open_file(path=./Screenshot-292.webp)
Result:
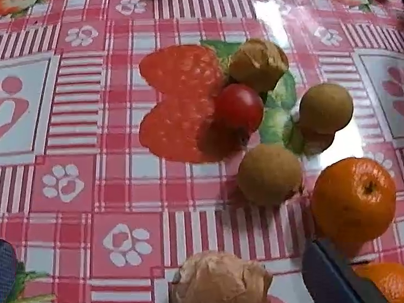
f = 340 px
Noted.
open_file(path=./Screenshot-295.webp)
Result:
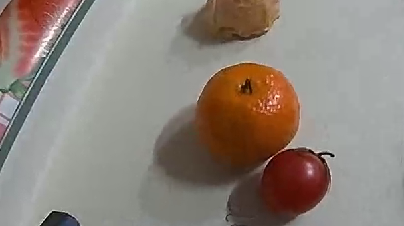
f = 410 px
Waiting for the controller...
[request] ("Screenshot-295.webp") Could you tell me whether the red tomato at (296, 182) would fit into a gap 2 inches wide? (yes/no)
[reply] yes
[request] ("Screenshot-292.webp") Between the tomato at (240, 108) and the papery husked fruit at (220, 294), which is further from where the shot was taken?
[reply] The tomato is the farther one.
